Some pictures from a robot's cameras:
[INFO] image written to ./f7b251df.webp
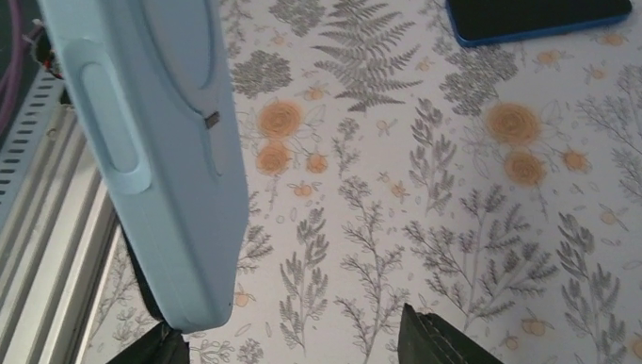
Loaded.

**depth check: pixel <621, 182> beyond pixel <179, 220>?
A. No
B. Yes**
B.

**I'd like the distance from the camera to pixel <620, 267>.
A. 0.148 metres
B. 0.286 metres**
B.

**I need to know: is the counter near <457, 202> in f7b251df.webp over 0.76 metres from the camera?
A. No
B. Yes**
A.

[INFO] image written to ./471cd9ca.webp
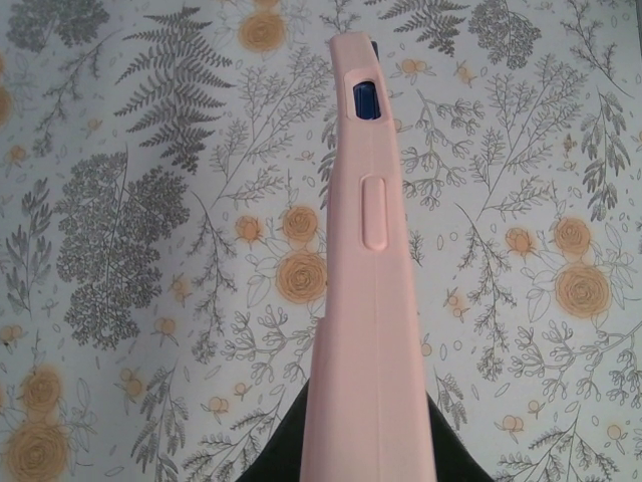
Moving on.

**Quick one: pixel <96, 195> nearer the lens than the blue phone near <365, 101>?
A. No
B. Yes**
A.

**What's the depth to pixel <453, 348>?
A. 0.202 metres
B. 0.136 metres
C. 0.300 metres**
C.

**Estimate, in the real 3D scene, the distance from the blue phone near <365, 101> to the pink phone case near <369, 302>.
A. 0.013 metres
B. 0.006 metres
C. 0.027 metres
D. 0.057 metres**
D.

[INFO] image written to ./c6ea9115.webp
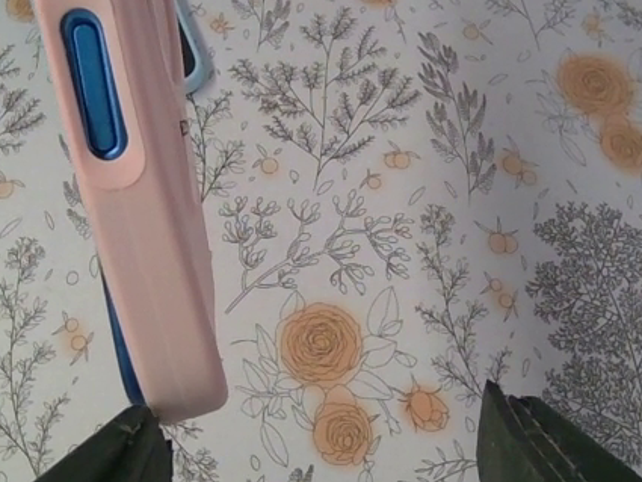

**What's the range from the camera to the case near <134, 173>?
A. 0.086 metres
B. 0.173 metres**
A.

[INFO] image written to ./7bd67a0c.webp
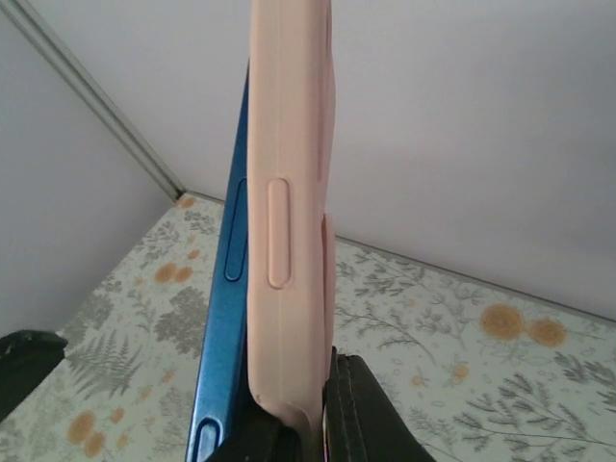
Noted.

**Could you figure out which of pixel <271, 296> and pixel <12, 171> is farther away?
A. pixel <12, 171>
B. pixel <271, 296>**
A.

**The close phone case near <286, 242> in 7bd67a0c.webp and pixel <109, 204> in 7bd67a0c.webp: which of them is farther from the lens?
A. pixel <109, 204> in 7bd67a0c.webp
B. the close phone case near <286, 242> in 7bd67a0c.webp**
A.

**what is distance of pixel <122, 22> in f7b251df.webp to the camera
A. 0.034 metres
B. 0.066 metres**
B.

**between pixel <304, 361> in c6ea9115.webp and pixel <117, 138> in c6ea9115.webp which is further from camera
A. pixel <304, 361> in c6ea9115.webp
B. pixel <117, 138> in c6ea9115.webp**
A.

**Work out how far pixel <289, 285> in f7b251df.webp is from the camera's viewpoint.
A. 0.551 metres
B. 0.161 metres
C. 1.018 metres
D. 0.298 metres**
D.

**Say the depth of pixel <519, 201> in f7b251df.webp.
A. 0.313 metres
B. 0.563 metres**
A.

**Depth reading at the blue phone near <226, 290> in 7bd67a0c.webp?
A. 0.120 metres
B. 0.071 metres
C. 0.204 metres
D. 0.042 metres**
B.

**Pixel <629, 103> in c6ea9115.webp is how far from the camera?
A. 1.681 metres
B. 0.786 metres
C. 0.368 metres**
C.

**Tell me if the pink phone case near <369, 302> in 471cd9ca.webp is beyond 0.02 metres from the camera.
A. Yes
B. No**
A.

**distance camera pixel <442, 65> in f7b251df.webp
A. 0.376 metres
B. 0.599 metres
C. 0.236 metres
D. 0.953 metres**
A.

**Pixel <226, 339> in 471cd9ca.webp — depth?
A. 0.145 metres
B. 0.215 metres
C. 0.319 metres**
C.

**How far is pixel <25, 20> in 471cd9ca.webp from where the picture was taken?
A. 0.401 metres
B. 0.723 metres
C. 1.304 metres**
A.

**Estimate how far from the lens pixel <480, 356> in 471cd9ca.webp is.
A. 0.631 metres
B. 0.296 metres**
B.

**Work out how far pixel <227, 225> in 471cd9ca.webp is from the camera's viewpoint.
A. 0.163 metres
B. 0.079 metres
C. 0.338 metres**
C.

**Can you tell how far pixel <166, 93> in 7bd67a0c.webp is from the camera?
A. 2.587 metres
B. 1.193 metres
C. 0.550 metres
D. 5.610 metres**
C.

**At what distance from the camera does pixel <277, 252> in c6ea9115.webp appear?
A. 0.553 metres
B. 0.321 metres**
B.

